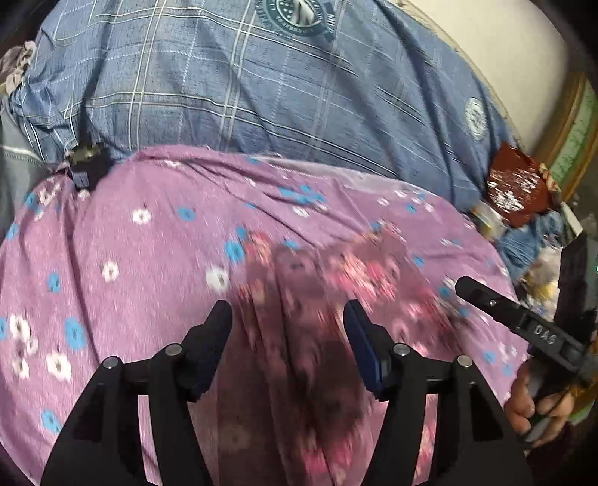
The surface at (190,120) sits 27.3 cm from the camera.
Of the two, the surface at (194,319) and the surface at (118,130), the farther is the surface at (118,130).
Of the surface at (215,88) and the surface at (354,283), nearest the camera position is the surface at (354,283).
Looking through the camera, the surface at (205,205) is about 25.0 cm away.
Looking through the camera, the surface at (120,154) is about 26.3 cm away.
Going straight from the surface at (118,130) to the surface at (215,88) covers 15.8 cm.
